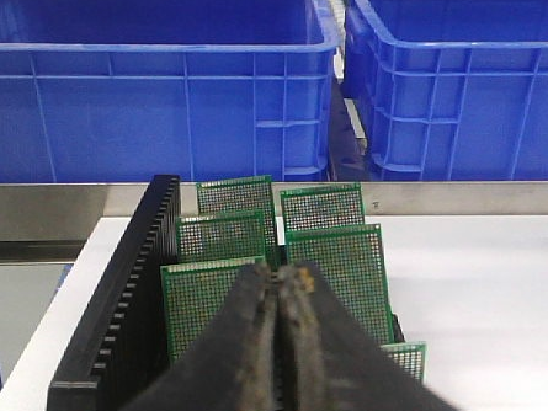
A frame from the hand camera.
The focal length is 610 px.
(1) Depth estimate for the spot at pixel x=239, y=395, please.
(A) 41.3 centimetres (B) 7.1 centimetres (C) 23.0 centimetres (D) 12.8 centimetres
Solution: B
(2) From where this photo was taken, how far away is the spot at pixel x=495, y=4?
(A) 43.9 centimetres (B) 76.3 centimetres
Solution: B
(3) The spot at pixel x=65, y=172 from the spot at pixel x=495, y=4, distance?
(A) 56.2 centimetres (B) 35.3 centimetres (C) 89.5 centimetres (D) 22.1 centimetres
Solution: A
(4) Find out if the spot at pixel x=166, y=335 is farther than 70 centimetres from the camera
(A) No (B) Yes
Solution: A
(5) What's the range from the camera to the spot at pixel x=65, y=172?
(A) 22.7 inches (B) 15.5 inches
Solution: A
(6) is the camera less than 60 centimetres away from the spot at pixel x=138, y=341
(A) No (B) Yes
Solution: B
